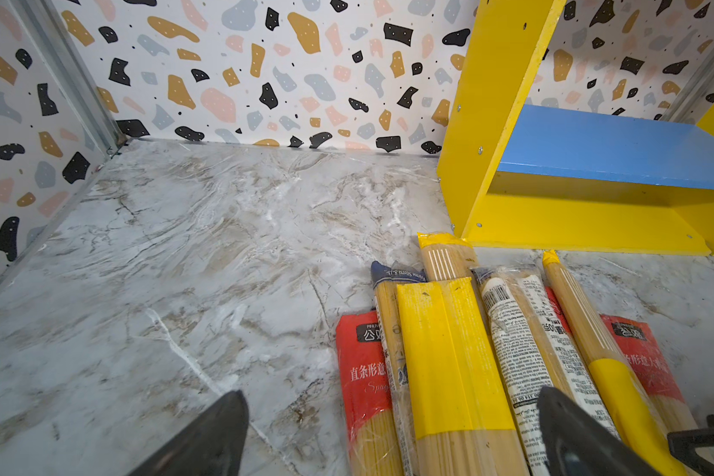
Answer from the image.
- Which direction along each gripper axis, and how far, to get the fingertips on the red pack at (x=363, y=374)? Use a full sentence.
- It's 2.8 centimetres to the left, 14.6 centimetres down and 14.0 centimetres forward.
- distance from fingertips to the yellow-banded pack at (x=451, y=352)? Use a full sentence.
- The gap from the gripper tips to the yellow-banded pack at (x=451, y=352) is around 18.2 centimetres.
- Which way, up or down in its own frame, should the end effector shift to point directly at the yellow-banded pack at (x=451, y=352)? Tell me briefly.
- The gripper should go down.
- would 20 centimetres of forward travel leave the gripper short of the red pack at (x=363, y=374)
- no
